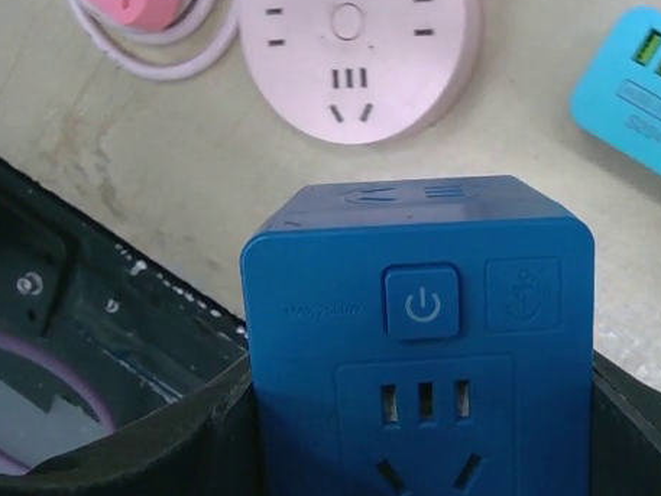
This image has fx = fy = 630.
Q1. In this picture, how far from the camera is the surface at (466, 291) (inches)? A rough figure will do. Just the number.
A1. 4

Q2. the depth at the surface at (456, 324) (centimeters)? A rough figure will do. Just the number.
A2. 10

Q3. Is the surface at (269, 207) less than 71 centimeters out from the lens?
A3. yes

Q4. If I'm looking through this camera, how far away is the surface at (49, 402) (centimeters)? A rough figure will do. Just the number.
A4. 42

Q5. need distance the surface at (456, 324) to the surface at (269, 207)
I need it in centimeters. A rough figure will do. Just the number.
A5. 24

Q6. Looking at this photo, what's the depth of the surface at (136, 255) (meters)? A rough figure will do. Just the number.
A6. 0.37

